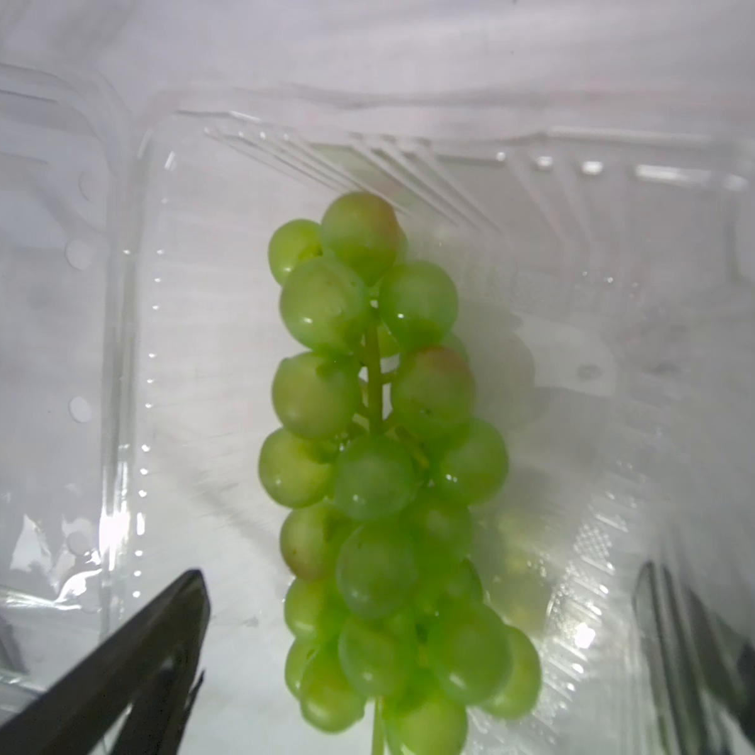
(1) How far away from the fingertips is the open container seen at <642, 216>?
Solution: 9.6 cm.
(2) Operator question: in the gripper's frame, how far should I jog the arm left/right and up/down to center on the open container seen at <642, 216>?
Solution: 5.0 cm to the right; 7.3 cm up.
